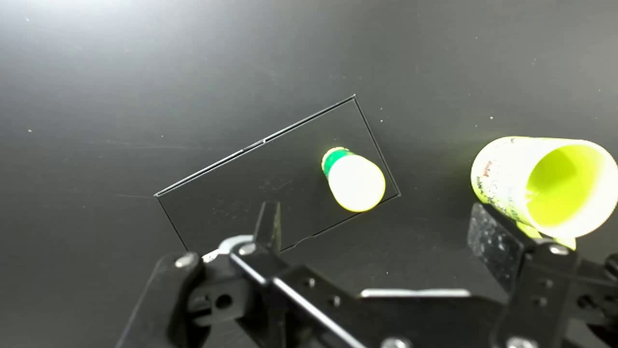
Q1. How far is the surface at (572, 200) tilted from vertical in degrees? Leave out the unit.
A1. 2

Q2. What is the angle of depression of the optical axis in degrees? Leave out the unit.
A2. 81

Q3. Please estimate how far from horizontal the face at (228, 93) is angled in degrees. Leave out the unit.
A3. 0

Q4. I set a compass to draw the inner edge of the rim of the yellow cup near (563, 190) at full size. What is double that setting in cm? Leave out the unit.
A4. 8.1

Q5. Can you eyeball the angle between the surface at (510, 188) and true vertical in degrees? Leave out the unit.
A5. 0

